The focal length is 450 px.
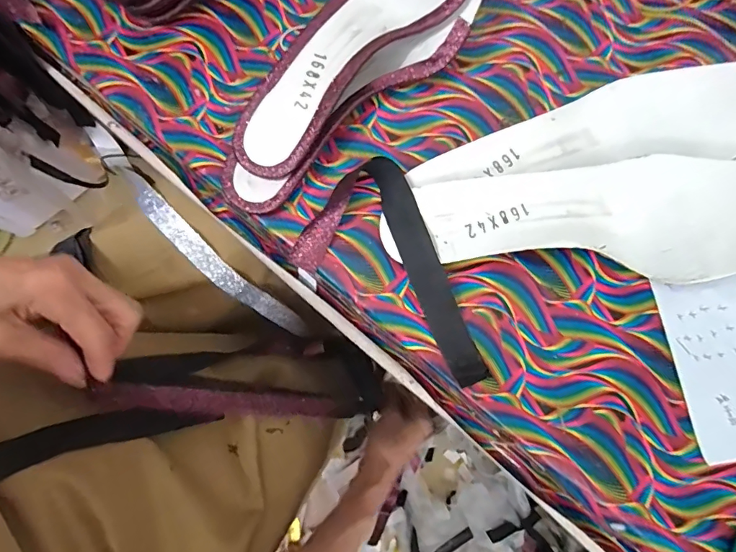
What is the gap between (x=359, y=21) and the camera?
1.059ft

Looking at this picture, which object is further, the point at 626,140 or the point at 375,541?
the point at 375,541

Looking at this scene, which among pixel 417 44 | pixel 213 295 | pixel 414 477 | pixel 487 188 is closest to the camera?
pixel 487 188

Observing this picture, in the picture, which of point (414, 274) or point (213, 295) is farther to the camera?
point (213, 295)

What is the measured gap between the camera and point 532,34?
35.3 cm

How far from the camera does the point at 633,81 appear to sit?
0.31 m

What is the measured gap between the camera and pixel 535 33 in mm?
353

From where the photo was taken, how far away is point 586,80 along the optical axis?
345 mm

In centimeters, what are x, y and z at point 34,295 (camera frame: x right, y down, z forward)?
(-18.9, 1.1, 25.3)

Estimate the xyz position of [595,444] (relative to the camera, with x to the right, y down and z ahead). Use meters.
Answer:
(0.146, 0.108, 0.286)

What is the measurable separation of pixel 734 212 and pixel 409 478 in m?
0.79

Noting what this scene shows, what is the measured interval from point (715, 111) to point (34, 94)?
24.48 inches

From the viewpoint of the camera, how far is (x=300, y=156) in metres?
0.31

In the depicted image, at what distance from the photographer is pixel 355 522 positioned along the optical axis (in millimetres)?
420

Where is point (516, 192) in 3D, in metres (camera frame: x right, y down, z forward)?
(0.098, -0.055, 0.292)

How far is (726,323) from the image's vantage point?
30.3 centimetres

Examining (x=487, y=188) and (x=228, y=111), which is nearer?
(x=487, y=188)

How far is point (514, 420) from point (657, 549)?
4.44 inches

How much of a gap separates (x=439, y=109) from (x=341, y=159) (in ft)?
0.28

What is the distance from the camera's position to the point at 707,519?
0.28 metres

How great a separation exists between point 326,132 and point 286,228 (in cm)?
7.2

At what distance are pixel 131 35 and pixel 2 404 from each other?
29.0 cm

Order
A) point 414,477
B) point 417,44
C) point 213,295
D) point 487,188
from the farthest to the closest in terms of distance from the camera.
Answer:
1. point 414,477
2. point 213,295
3. point 417,44
4. point 487,188
